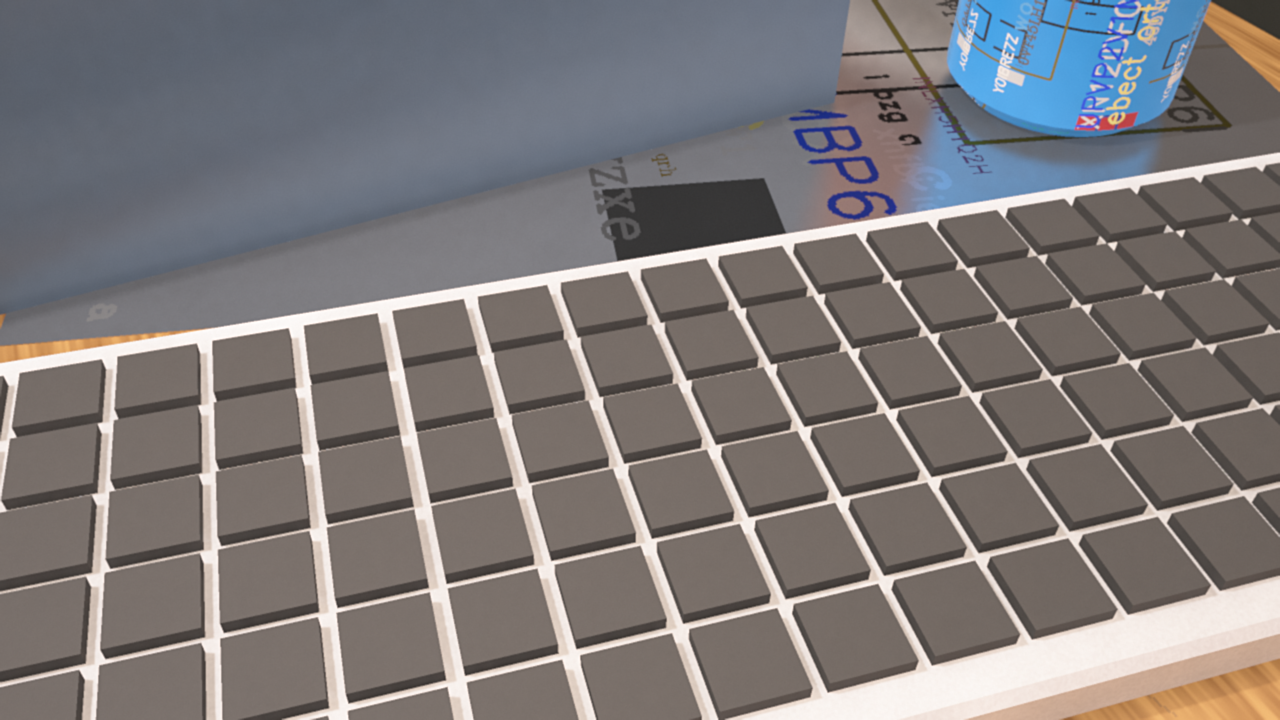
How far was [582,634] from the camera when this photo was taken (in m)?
0.192

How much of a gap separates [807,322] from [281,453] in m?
0.114

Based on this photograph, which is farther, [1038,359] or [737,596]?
[1038,359]

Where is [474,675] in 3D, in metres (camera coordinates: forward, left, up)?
(0.190, 0.027, -0.052)

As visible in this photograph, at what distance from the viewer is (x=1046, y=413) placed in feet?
0.762

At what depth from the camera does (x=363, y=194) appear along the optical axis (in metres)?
0.297

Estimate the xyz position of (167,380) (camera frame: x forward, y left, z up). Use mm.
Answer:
(234, 97, -4)

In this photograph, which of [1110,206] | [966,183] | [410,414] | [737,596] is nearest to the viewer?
[737,596]

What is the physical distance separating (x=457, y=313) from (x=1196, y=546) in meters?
0.154

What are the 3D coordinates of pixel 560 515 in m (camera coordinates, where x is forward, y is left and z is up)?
(0.211, 0.015, -0.029)

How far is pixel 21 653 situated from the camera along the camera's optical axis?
0.187 m

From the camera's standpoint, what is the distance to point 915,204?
0.313 meters

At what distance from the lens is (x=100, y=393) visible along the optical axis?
0.232m

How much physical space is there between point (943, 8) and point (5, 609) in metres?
0.339

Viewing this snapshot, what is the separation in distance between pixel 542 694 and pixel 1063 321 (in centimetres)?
14.4

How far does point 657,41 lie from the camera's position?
1.009ft

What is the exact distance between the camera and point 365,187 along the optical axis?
0.296 meters

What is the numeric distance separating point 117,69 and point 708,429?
0.150 m

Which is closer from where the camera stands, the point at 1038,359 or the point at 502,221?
the point at 1038,359

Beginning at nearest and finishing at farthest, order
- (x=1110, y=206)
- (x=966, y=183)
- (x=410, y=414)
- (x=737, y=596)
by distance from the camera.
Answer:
(x=737, y=596) < (x=410, y=414) < (x=1110, y=206) < (x=966, y=183)

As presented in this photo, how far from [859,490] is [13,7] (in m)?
0.195

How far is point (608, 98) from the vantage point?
31.2 centimetres

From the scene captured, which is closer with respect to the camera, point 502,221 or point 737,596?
point 737,596
